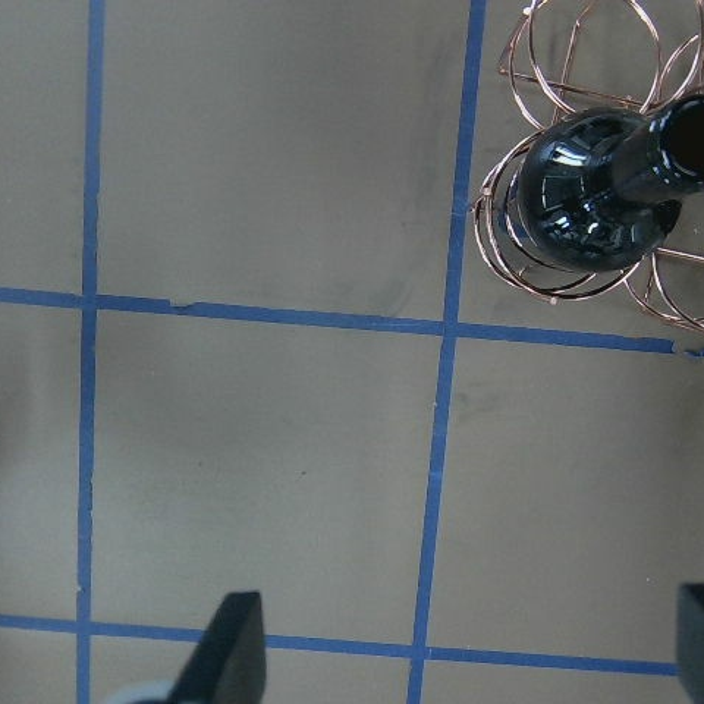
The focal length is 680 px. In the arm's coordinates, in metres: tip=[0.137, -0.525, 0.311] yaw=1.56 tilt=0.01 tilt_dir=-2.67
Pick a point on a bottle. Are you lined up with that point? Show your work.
Bottle: pixel (606, 176)
Where the gripper would land: (435, 397)
Gap right in the image ≈ 0.062 m
Gap up in the image ≈ 0.116 m
Image right, in the arm's axes = (cos(yaw), sin(yaw)) = (cos(1.56), sin(1.56)) = (0.011, 1.000)
Image up, in the arm's axes = (-sin(yaw), cos(yaw)) = (-1.000, 0.011)
Move = gap right · image right + gap up · image up = 0.062 · (0.011, 1.000) + 0.116 · (-1.000, 0.011) = (-0.115, 0.063) m
Target = tip + move = (0.137, -0.525) + (-0.115, 0.063) = (0.022, -0.462) m
Length of the move = √((-0.115)² + 0.063²) = 0.131 m
Lined up (within 0.02 m)? 0.131 ≥ 0.02, so no
